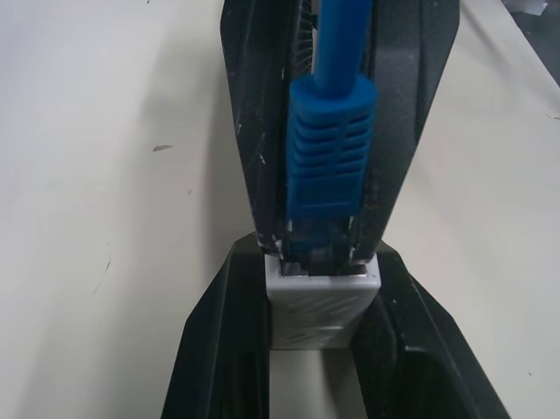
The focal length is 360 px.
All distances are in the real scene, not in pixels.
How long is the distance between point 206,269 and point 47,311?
1.73 inches

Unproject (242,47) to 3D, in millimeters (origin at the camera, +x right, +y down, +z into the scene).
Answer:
(-6, -28, 61)

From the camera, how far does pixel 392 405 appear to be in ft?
0.20

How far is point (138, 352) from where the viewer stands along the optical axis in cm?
9.1

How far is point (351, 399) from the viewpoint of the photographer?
8.2 cm

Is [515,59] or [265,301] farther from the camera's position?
[515,59]

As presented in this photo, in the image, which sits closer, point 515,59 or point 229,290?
point 229,290

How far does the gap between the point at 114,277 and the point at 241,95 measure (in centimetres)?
7.1

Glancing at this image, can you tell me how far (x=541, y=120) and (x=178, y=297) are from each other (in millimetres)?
163

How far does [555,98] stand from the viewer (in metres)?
0.16

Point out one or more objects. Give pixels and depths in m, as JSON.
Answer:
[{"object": "tiny white ribbed plastic coupler", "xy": [320, 303], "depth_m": 0.068}]

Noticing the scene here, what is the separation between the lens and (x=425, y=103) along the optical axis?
0.06 meters

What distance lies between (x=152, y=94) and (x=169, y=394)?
13.2 cm

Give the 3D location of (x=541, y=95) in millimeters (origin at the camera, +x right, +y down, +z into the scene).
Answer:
(120, -53, 164)

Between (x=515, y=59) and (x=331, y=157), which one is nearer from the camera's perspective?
(x=331, y=157)

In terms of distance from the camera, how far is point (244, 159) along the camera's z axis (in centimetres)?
6.0

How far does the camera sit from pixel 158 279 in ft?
0.34

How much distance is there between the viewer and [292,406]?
0.264 ft
